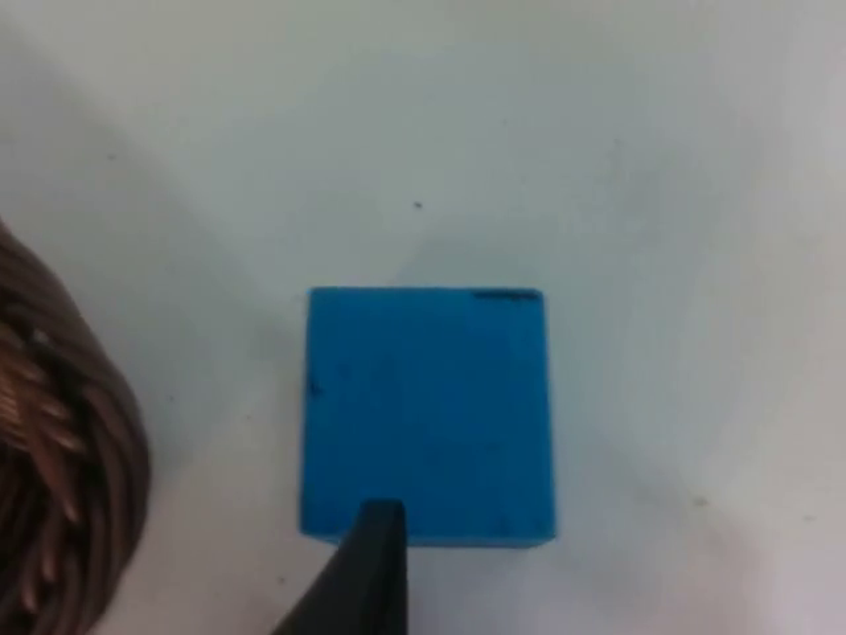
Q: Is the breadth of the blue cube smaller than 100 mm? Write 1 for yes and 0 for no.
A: 1
